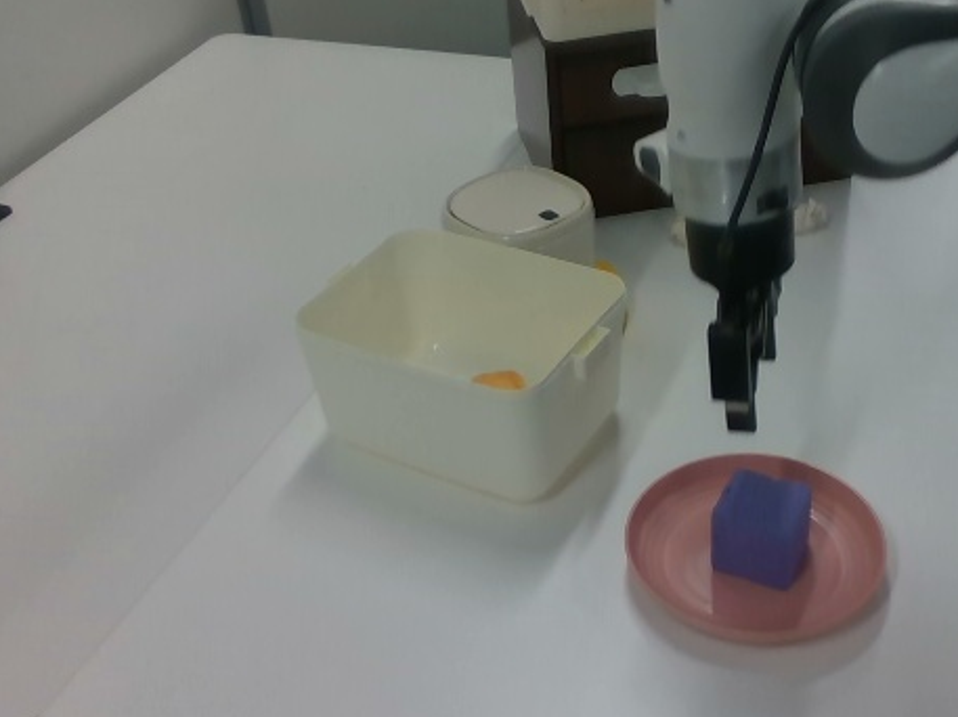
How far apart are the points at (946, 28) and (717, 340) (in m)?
0.260
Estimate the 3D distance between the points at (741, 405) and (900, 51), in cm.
29.8
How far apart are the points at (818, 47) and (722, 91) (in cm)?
7.2
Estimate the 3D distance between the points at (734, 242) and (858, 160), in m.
0.141
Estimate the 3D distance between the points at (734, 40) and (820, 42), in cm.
5.6
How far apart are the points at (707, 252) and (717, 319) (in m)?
0.060
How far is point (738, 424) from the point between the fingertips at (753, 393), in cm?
5.5
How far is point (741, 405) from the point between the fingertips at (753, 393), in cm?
6.4
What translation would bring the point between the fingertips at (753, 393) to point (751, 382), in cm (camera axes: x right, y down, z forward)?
-1.3, -0.9, -7.2
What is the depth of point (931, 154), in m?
0.719
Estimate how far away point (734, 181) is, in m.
0.818
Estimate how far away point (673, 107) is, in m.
0.819
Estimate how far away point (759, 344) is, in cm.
89.5
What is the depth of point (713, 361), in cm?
87.1
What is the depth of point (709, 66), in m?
0.777
